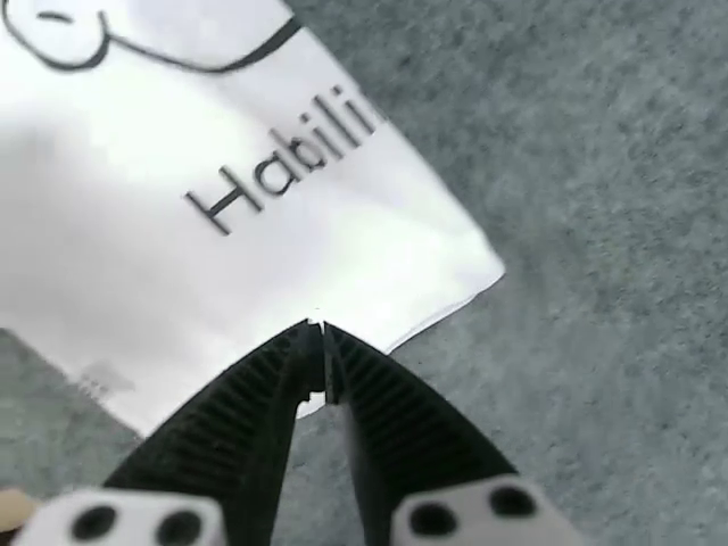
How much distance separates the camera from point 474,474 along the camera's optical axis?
82mm

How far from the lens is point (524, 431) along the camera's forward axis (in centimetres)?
22.8

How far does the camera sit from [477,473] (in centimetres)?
8.3

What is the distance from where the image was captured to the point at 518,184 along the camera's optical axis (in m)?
0.189

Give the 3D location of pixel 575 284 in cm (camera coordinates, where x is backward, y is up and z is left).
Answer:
(-20.3, -0.8, -8.5)

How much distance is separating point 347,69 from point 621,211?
113mm

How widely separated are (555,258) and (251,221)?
11.7 centimetres

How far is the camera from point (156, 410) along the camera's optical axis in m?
0.224

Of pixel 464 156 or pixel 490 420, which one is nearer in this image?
pixel 464 156

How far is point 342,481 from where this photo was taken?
0.782ft

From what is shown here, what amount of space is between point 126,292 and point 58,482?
0.106 meters

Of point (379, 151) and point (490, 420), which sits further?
point (490, 420)

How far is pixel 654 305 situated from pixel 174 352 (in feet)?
0.637

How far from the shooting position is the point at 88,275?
201mm

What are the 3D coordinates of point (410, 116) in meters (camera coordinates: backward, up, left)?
(-0.181, 0.052, -0.018)

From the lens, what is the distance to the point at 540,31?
0.170 m

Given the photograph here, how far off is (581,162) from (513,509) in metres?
0.144

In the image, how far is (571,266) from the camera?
0.658ft

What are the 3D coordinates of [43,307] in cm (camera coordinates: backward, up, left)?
(-20.6, -1.7, 12.5)

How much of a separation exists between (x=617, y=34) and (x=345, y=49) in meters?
0.090

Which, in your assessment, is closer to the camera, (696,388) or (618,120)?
(618,120)
